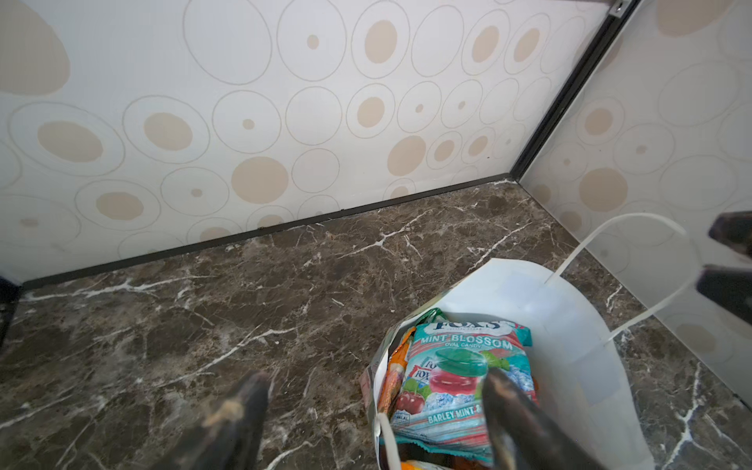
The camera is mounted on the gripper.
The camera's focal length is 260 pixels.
Which is closer to the gripper's fingertips, the paper bag seen at (570, 346) or the teal mint packet seen at (459, 366)? Use a full sentence.
Of the paper bag seen at (570, 346) and the teal mint packet seen at (459, 366), the one with less distance to the fingertips is the teal mint packet.
